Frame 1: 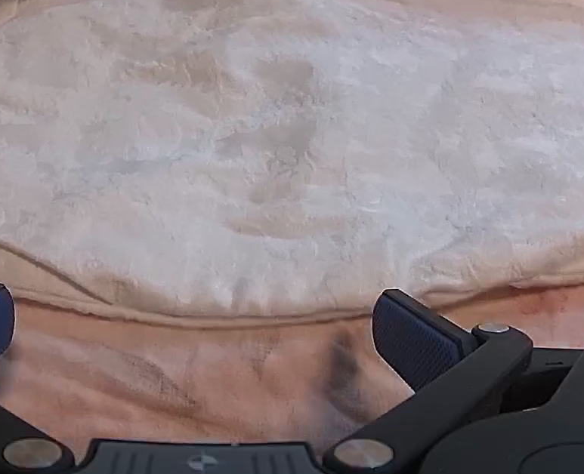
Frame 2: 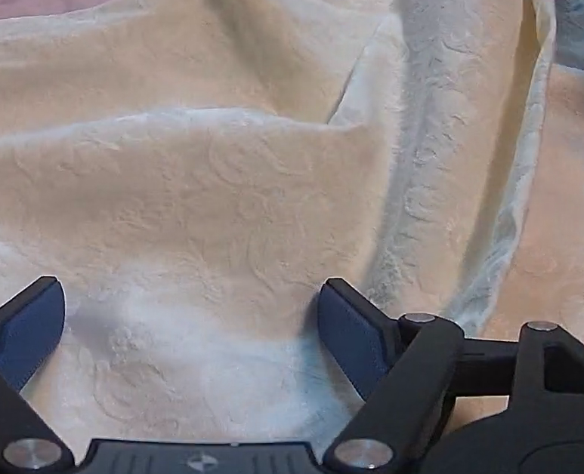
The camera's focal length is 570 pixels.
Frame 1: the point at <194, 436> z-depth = 158 mm
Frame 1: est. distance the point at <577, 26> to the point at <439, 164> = 163 mm
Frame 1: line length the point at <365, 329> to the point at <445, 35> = 172 mm
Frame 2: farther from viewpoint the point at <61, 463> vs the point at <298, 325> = The point at <298, 325>
